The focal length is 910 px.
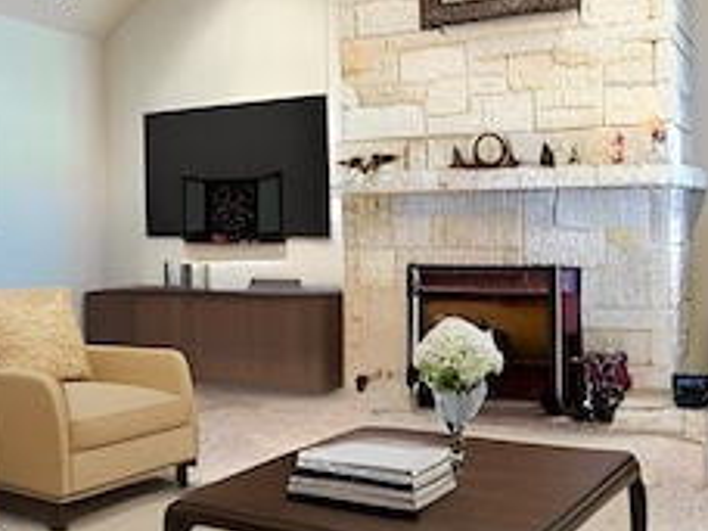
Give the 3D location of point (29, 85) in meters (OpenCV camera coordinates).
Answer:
(-2.44, -1.35, 6.69)

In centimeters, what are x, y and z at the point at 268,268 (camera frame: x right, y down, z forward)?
(-62, 2, 647)

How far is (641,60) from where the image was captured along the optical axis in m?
4.54

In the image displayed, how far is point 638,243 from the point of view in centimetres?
465

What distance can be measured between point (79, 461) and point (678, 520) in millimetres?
2286

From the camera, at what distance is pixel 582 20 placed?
4.69 metres

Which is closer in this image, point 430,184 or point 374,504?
point 374,504

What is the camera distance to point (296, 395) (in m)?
5.93

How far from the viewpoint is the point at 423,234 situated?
16.9ft

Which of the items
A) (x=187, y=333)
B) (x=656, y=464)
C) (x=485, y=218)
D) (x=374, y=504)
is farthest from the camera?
(x=187, y=333)

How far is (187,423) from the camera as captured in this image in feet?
12.8

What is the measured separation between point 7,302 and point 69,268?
3.28 m

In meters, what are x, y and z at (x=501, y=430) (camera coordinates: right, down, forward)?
(0.73, 0.81, 4.57)

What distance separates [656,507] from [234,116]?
4103 mm

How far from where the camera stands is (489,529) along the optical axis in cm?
212

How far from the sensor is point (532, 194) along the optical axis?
489cm

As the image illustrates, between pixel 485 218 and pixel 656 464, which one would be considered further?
pixel 485 218

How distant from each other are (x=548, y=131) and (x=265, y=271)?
2457 mm

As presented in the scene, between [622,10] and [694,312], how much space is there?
1713 millimetres

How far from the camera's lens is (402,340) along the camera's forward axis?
17.2 feet

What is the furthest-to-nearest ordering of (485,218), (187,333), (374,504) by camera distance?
(187,333) → (485,218) → (374,504)

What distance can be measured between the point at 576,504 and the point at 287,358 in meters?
3.65

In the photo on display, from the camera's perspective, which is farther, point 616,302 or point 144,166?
point 144,166
